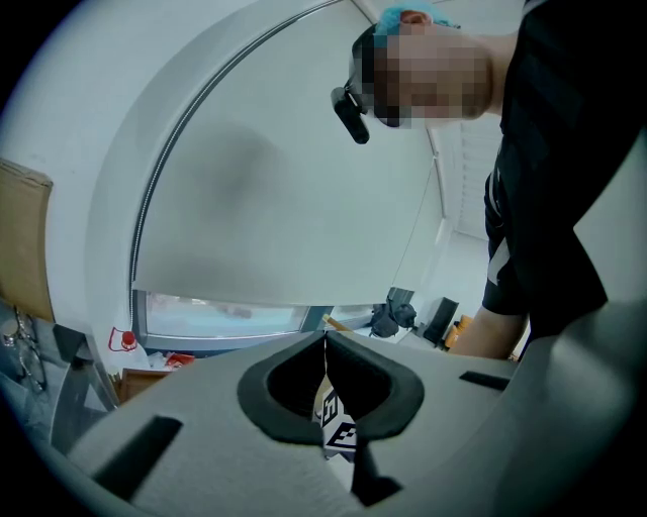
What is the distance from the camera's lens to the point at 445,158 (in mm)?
1344

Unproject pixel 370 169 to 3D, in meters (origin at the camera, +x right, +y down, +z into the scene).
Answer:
(0.254, -0.474, 0.715)

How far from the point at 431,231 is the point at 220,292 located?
2581 millimetres

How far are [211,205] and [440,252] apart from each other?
3325mm

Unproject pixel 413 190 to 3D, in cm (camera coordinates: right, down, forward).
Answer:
(81.0, -60.8, 116.2)

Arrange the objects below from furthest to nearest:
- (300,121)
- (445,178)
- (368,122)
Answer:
(445,178), (368,122), (300,121)

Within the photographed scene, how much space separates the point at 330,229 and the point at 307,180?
234 mm

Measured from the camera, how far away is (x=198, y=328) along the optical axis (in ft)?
2.048

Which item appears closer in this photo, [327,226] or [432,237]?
[327,226]

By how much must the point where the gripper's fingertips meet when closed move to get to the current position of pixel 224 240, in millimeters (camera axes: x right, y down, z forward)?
(-294, -107, 294)

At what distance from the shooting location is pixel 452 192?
6.129 feet

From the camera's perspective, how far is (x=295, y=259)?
1.949ft

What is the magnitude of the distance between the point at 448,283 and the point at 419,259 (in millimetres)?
1797

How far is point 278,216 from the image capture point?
0.492 metres

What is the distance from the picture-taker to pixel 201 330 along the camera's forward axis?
623 mm

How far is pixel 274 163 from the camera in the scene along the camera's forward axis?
420 millimetres

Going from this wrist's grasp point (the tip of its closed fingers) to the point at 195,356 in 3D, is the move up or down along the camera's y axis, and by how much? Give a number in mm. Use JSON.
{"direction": "down", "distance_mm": 376}

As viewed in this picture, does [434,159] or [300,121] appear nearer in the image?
[300,121]

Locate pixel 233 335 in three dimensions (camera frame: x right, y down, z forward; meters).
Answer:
(-0.479, 0.414, 0.702)

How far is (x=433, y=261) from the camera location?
252.3 cm

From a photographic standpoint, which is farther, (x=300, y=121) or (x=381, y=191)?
(x=381, y=191)

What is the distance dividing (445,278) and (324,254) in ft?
11.545

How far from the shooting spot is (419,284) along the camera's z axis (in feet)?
8.173

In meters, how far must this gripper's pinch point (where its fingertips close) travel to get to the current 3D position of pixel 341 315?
1.452

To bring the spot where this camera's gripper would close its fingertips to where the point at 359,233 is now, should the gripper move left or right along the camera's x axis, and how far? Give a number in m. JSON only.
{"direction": "right", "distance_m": 0.196}

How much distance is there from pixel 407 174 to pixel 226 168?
121.5cm

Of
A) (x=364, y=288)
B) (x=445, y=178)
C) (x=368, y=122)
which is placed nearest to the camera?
(x=368, y=122)
